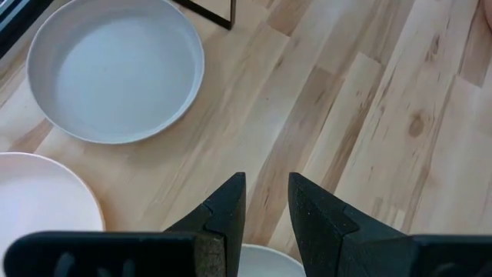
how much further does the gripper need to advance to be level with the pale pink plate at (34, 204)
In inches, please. About 5 in along the axis.
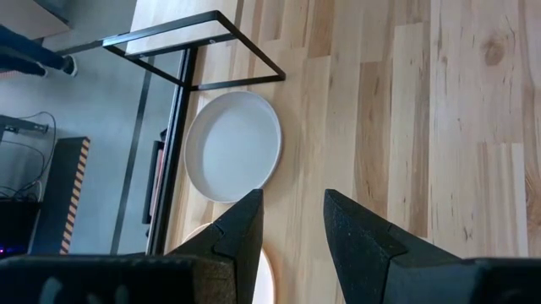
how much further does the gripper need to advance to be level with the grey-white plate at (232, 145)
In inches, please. About 14 in along the axis.
